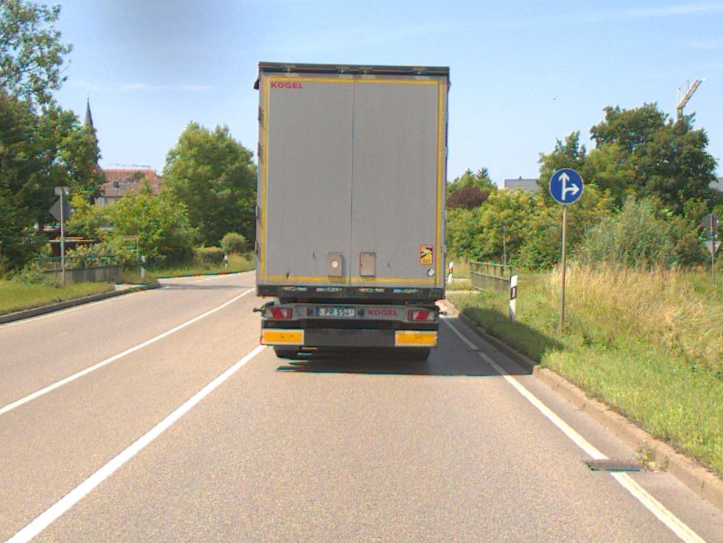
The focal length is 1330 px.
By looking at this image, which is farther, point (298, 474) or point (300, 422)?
point (300, 422)

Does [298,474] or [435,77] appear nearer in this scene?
[298,474]

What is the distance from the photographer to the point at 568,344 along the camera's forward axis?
19580 mm

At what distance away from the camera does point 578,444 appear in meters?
11.2

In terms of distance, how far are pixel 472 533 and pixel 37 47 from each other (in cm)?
5245

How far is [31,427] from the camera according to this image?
1195cm

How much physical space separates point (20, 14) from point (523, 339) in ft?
124

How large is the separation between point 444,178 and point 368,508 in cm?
956

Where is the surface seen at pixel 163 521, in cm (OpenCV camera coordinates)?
(-116, 140, 789)

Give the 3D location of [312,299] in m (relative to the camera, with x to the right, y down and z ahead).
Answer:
(-0.74, 0.40, 19.87)

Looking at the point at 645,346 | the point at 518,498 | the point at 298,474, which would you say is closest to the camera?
the point at 518,498

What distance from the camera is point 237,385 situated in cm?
1583

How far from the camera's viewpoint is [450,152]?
17.3 meters

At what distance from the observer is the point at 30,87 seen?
55487 mm

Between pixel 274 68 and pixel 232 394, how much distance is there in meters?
4.51

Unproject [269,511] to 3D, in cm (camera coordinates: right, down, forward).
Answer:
(-55, 138, 806)

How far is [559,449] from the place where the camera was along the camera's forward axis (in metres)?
10.9

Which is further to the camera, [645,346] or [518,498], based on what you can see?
[645,346]

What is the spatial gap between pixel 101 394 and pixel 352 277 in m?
3.91

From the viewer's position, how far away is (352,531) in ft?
24.7

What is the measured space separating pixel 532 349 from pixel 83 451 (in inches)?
418

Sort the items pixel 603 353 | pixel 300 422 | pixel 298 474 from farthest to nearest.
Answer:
pixel 603 353 → pixel 300 422 → pixel 298 474

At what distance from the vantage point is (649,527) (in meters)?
7.72
